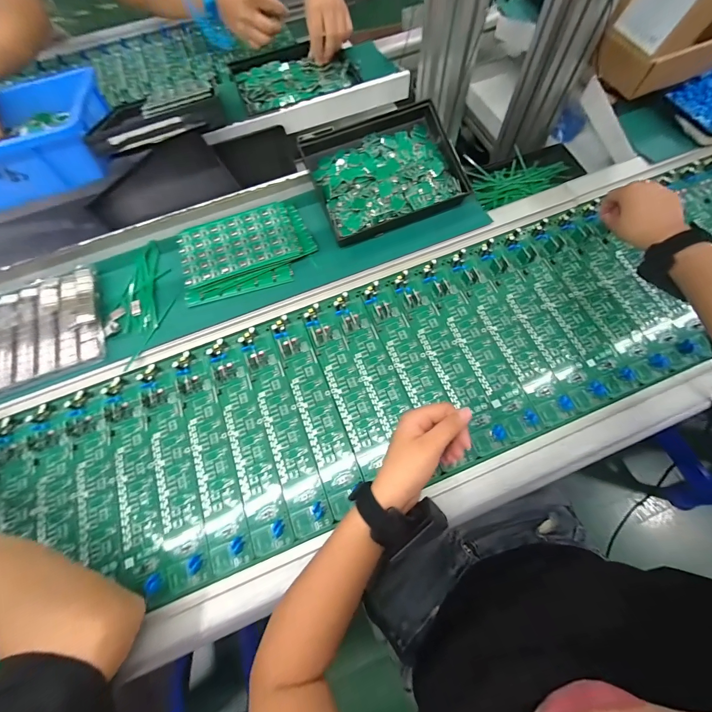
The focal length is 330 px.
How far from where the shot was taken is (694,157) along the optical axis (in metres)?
0.547

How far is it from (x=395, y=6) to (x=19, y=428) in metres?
1.308

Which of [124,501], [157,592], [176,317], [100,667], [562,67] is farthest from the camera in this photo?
[562,67]

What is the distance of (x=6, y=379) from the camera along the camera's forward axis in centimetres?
45.2

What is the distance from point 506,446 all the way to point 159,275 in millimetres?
558

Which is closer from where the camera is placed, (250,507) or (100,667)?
(100,667)

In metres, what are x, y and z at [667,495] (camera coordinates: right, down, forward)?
(0.964, 0.430, 1.003)

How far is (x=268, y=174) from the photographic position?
0.618m

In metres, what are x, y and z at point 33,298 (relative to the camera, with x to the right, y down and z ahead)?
(-0.483, -0.087, 0.499)

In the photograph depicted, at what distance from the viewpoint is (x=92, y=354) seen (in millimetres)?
463

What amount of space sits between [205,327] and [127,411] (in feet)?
0.490

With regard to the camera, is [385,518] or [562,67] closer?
[385,518]

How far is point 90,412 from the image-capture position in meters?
0.451

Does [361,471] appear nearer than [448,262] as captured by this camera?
Yes

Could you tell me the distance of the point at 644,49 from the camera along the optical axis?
507 millimetres

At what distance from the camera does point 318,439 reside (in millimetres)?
423

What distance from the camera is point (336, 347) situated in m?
0.465

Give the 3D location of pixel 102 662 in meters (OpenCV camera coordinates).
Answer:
(-0.216, 0.262, 0.290)

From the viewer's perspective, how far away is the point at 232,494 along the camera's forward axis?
0.405 meters

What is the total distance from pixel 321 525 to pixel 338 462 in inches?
2.81

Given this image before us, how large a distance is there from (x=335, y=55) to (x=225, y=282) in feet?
1.776

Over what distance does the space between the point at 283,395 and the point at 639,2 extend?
32.28 inches

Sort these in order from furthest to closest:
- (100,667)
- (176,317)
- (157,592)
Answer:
(176,317)
(157,592)
(100,667)
